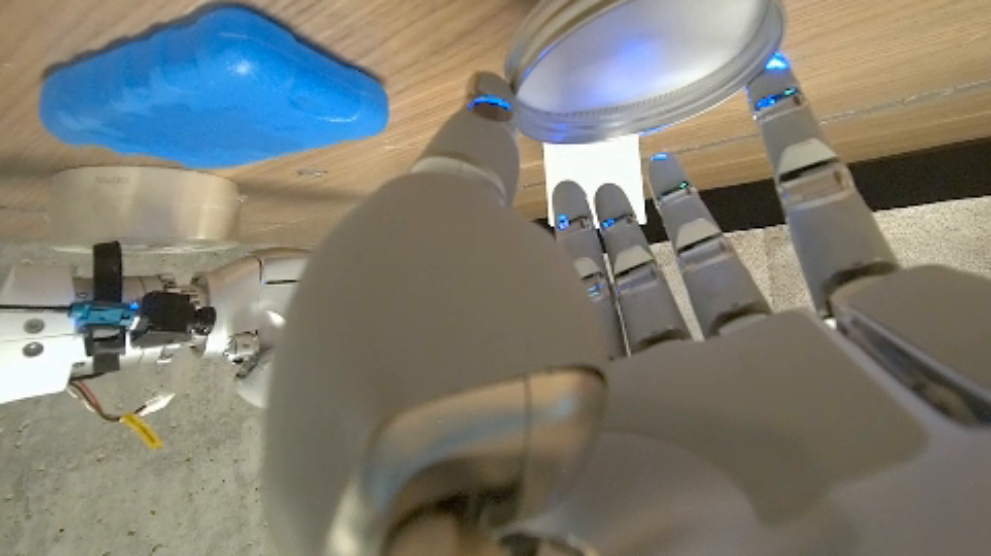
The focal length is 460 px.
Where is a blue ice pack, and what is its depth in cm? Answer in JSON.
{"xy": [209, 93], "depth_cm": 17.2}
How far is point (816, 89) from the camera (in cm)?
30.0
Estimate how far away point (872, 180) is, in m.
0.542
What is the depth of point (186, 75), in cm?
16.5
